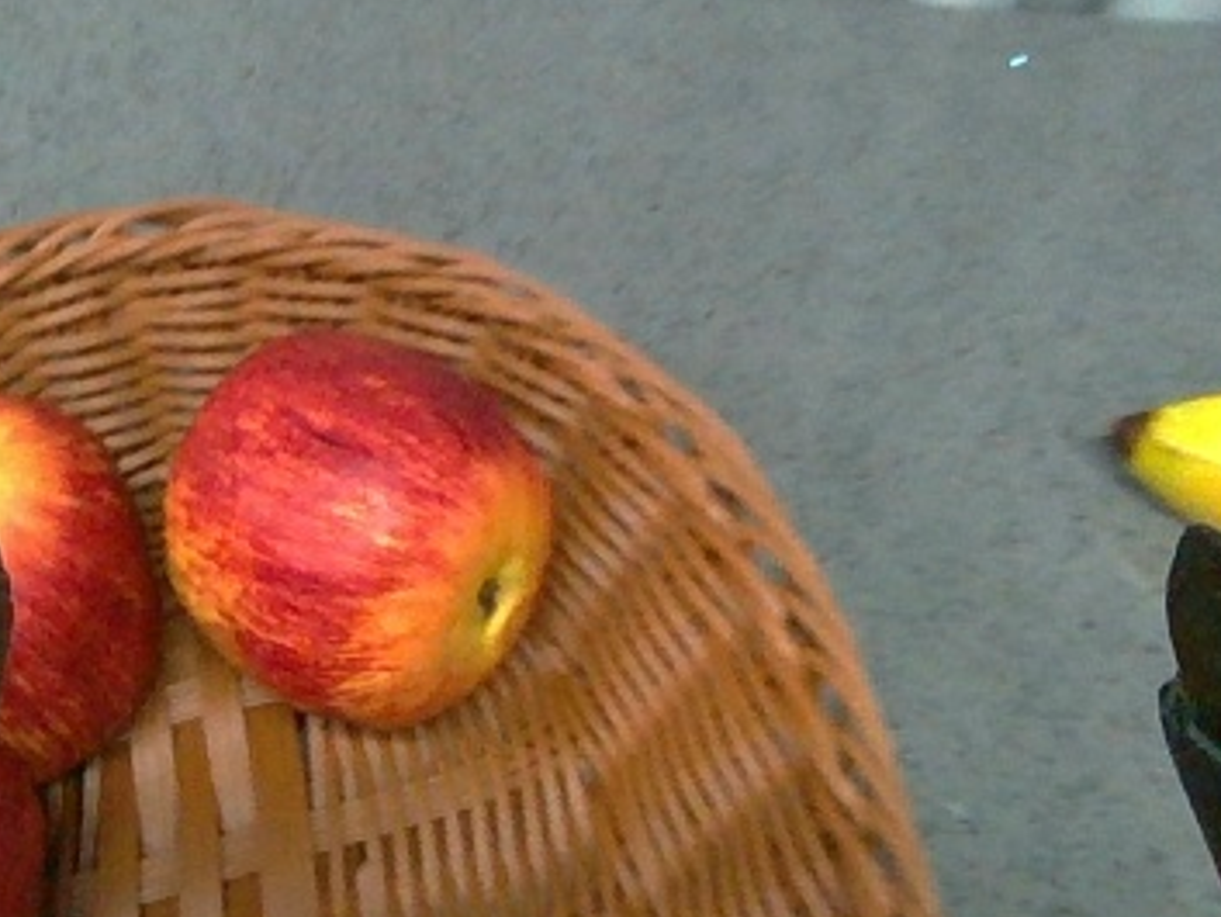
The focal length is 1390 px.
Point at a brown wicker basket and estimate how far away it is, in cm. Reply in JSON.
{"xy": [645, 856], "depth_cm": 25.6}
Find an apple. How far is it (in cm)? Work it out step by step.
Location: (354, 486)
Edge pixels: (193, 423), (519, 626)
Size in the image = sqrt((519 - 193)**2 + (626 - 423)**2) = 384 px
Actual size ~ 7.1 cm
Depth = focal length * actual size / size in the image = 1390 * 7.1 / 384 = 25.7 cm
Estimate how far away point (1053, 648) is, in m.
0.317
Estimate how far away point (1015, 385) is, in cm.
37.4
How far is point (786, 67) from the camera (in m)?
0.469
